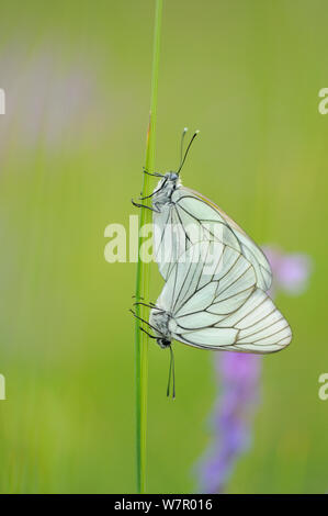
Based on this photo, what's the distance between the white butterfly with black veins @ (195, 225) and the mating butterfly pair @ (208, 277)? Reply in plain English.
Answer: Just about 1.4 cm.
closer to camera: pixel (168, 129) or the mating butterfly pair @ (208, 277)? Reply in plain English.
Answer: Closer: the mating butterfly pair @ (208, 277)
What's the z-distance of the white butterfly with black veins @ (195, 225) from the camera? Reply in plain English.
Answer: It's 18.8 cm away.
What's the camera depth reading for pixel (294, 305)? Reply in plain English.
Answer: About 22.7 cm.
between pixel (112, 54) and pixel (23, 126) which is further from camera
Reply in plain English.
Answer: Pixel (112, 54) is farther.
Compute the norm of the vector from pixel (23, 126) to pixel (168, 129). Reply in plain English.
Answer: roughly 6.1 cm
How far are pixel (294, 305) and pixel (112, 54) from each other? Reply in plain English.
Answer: I get 10.9 cm.
